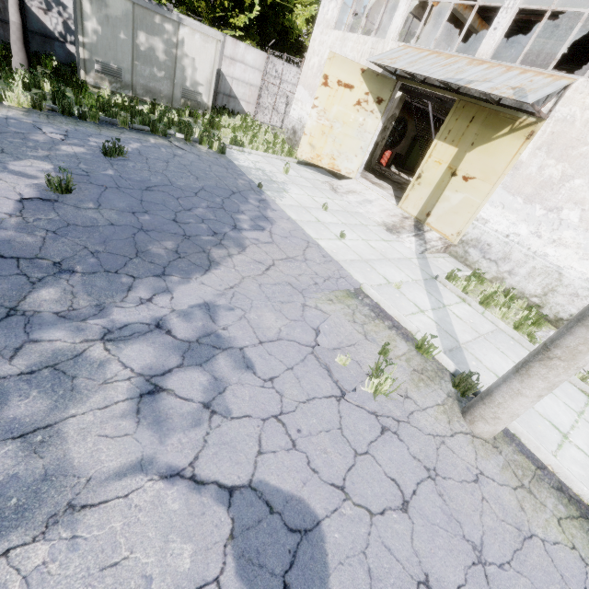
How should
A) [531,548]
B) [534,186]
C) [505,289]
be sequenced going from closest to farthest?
1. [531,548]
2. [534,186]
3. [505,289]

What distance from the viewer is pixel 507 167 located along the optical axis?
8.86 metres

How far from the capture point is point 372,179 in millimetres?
14984

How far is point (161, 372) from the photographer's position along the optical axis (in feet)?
10.7

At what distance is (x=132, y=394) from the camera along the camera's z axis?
2973mm

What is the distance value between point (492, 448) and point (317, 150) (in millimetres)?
12327

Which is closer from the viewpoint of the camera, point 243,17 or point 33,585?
point 33,585

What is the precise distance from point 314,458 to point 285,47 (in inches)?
1013

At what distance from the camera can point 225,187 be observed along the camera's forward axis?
8.41 meters

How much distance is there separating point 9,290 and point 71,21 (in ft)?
56.7

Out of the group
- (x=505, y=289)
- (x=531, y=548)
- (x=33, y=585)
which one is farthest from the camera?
(x=505, y=289)

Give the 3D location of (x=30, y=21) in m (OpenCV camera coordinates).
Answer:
(-11.48, -11.88, 12.82)

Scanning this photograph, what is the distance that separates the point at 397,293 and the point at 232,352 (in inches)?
172

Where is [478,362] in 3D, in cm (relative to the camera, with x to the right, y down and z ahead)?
(348, 128, 559)

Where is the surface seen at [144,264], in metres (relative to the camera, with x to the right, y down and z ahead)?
(-2.35, -0.47, 4.60)

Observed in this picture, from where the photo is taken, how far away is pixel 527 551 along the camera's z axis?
120 inches

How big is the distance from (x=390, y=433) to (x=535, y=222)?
27.6 feet

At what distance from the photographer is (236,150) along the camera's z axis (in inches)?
478

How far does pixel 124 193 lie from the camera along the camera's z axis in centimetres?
617

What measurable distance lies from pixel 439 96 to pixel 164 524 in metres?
13.7

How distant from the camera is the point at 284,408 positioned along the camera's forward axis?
343 centimetres

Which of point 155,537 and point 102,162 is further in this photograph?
point 102,162

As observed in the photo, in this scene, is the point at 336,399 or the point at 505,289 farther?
the point at 505,289
